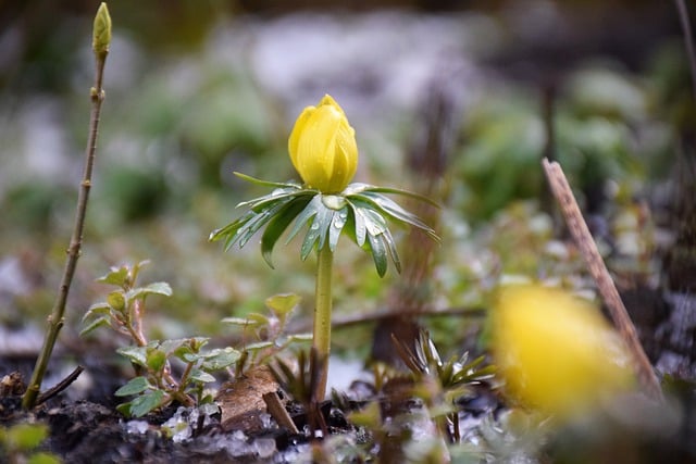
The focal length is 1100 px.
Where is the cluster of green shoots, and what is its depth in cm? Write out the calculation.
Pixel: (154, 351)
Edge pixels: (100, 277), (198, 403)
Span in pixels = √((198 − 100)² + (403 − 277)²) = 160 px
Physical span ≈ 4.5 cm
Depth = focal length × physical span / span in pixels = 1100 × 4.5 / 160 = 30.9 cm
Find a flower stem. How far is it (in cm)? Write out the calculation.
Pixel: (323, 318)
Edge pixels: (320, 400), (325, 243)
Span in pixels = √((325 − 320)² + (400 − 243)²) = 157 px
Physical span ≈ 4.4 cm
Depth = focal length × physical span / span in pixels = 1100 × 4.4 / 157 = 30.8 cm
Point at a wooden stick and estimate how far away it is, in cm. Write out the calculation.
Pixel: (600, 276)
Edge pixels: (546, 159), (659, 400)
Span in pixels = √((659 − 546)² + (400 − 159)²) = 266 px
Physical span ≈ 7.2 cm
Depth = focal length × physical span / span in pixels = 1100 × 7.2 / 266 = 29.8 cm
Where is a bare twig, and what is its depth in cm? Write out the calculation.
Pixel: (81, 209)
Edge pixels: (35, 404), (103, 3)
Span in pixels = √((103 − 35)² + (404 − 3)²) = 407 px
Physical span ≈ 10.9 cm
Depth = focal length × physical span / span in pixels = 1100 × 10.9 / 407 = 29.5 cm
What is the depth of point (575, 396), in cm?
25.9
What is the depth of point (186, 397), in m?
0.314
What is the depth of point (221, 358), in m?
0.310
